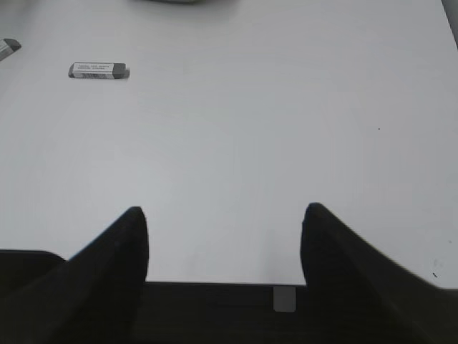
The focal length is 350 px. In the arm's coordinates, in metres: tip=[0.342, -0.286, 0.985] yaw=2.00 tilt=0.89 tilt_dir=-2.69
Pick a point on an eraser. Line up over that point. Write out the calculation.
Eraser: pixel (99, 70)
Spot straight below the gripper: (230, 293)
Error right in the image ~ -0.140 m
Error up in the image ~ 0.232 m
Image right, in the arm's axes = (cos(yaw), sin(yaw)) = (cos(2.00), sin(2.00)) = (-0.416, 0.909)
Image up, in the arm's axes = (-sin(yaw), cos(yaw)) = (-0.909, -0.416)
Move = error right * image right + error up * image up = -0.140 * (-0.416, 0.909) + 0.232 * (-0.909, -0.416) = (-0.153, -0.224) m
Goal = tip + move = (0.342, -0.286) + (-0.153, -0.224) = (0.189, -0.510) m
Distance to move = sqrt((-0.153)**2 + (-0.224)**2) = 0.271 m
Lined up already (within 0.02 m)? 0.271 >= 0.02, so no
